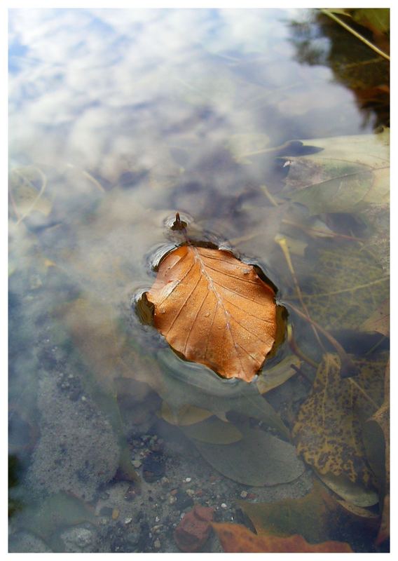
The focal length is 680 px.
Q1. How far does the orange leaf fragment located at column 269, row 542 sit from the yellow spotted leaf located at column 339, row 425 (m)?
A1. Close to 0.054m.

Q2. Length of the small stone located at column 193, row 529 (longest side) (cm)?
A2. Somewhere around 2.0cm.

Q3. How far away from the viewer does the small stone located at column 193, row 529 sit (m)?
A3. Estimated at 0.266m.

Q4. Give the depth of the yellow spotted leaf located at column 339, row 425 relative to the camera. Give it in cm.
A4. I'd estimate 27.9cm.

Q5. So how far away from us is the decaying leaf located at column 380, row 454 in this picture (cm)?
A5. Around 27.3cm.

